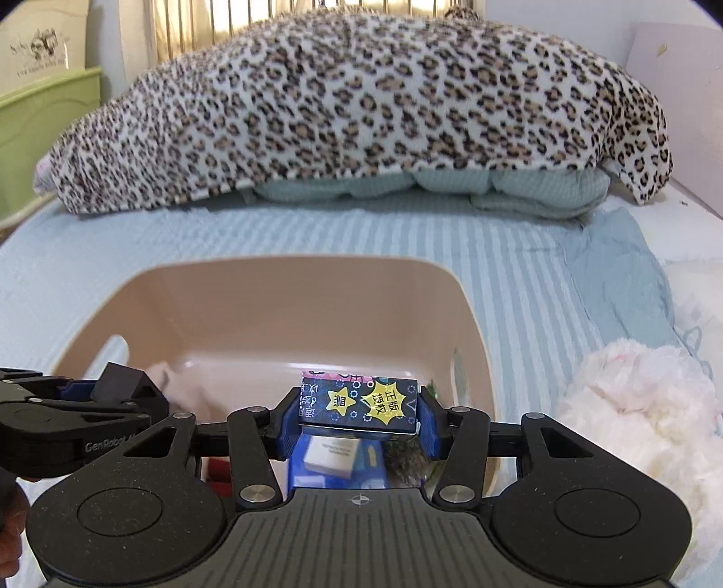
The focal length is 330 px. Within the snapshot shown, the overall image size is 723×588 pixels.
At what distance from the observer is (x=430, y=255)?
1.464ft

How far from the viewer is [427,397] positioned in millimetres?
121

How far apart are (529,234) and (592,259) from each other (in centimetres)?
11.1

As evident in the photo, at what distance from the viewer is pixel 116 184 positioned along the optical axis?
0.569 meters

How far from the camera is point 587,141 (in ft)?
1.263

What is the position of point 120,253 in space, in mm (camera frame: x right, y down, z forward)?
(-430, -114, 489)

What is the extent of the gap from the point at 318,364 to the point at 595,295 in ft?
1.237

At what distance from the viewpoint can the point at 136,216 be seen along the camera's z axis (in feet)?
1.927

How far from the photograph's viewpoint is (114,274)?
43.9 cm

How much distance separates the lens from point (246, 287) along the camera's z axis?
0.910 ft

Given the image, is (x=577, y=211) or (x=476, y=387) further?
(x=577, y=211)

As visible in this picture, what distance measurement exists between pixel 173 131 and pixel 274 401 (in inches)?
20.98

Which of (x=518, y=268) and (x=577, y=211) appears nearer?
(x=518, y=268)

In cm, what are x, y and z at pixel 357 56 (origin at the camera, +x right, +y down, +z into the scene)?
(-0.3, -40.0, 40.8)

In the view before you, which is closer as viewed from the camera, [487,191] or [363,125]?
[363,125]

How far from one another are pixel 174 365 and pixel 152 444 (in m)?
0.277

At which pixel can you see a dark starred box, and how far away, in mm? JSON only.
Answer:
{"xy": [359, 402], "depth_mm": 121}

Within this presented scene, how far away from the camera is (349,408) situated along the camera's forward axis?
120mm
